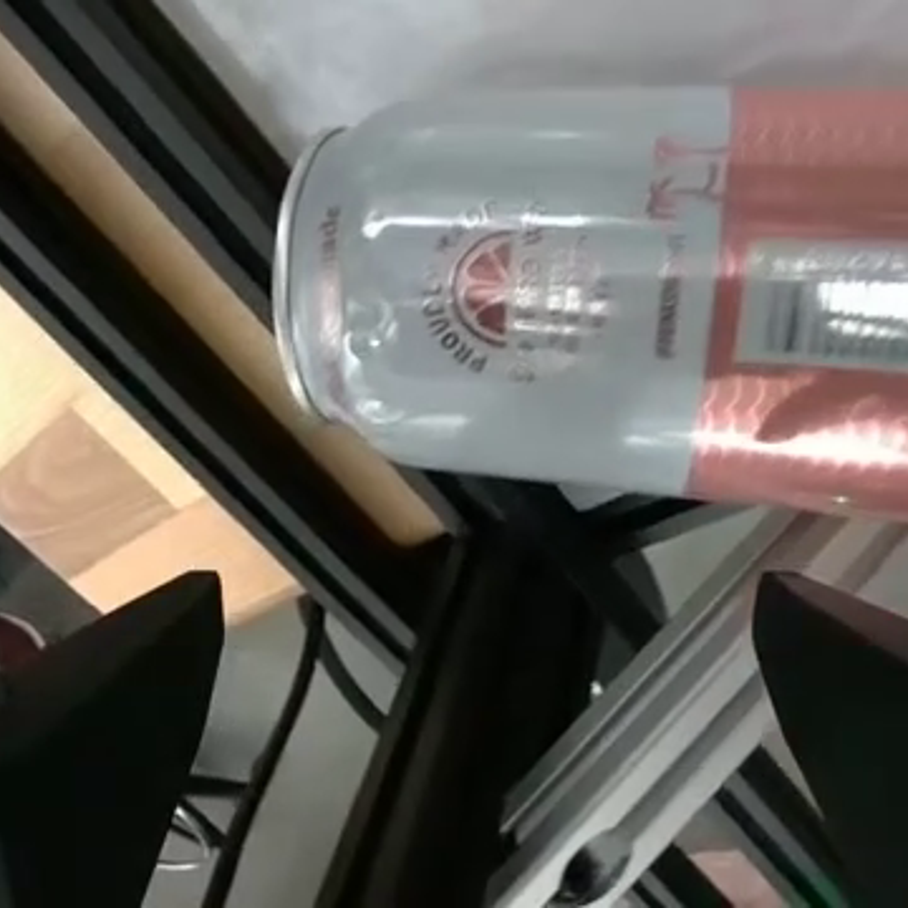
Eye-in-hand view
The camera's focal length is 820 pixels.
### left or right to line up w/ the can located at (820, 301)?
Right

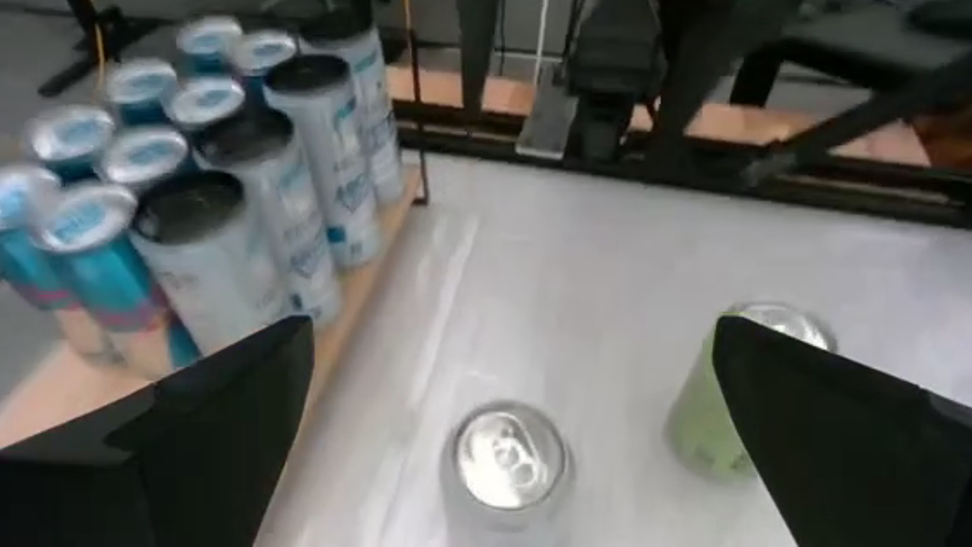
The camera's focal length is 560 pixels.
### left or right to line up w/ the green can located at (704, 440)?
Right

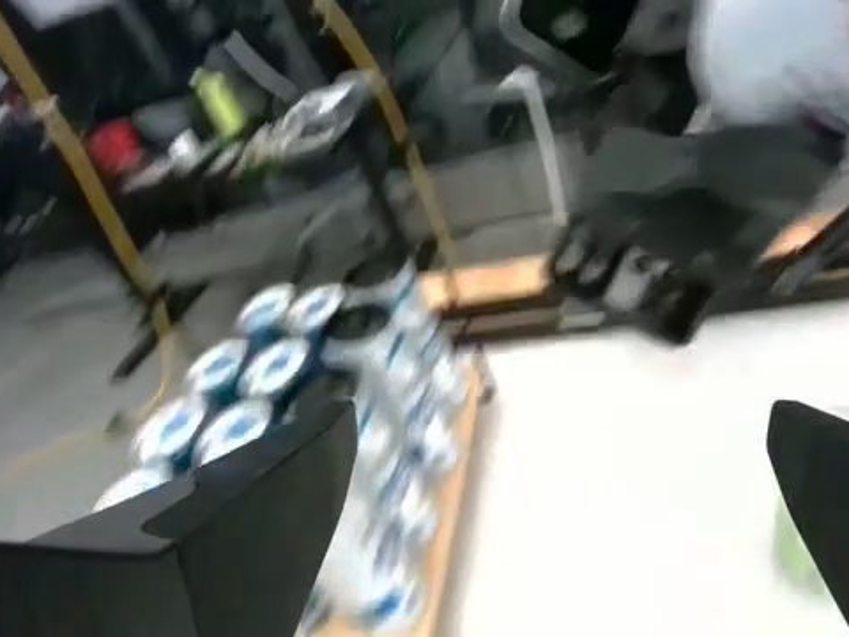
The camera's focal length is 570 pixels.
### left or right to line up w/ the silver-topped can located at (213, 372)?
Left

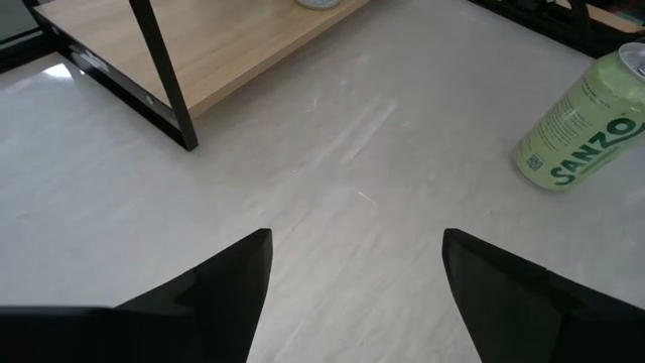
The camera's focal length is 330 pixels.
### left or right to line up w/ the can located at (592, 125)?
Right

